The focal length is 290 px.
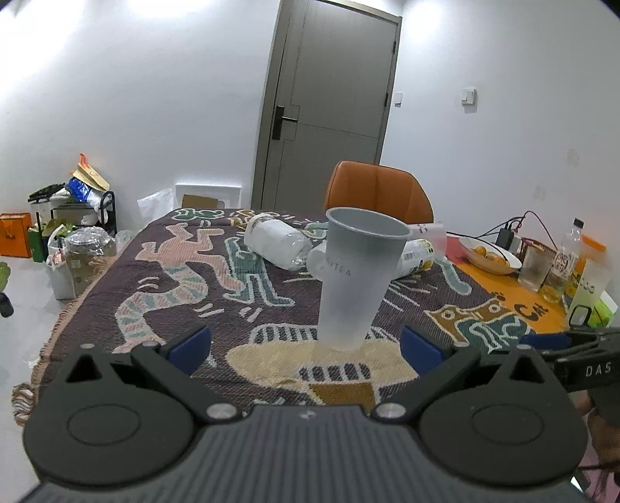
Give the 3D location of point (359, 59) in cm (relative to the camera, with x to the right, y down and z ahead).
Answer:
(36.2, -137.9, 161.4)

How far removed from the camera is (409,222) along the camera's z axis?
42.69 inches

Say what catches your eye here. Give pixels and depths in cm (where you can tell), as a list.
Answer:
- fruit bowl (490, 255)
- glass (535, 267)
- frosted plastic cup (359, 279): 26.0 cm
- patterned table cloth (163, 306): 32.5 cm
- orange chair (378, 190): 107.9 cm
- clear bottle (277, 244)

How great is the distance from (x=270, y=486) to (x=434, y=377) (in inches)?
2.17

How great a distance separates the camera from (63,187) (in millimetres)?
1411

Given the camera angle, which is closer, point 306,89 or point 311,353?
point 311,353

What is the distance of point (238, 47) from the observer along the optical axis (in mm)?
1428

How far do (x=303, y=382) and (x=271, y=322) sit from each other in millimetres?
94

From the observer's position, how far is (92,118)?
53.46 inches

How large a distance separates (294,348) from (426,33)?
195.8 centimetres

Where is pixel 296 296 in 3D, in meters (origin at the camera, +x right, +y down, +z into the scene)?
(-0.014, 0.053, 0.399)

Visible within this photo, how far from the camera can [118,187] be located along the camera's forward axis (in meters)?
1.62

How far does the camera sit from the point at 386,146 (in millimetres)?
1877

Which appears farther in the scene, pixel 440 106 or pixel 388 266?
pixel 440 106

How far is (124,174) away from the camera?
1595 mm

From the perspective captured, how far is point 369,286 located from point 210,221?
457 mm

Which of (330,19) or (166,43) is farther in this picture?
(330,19)

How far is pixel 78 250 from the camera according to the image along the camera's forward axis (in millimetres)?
1038
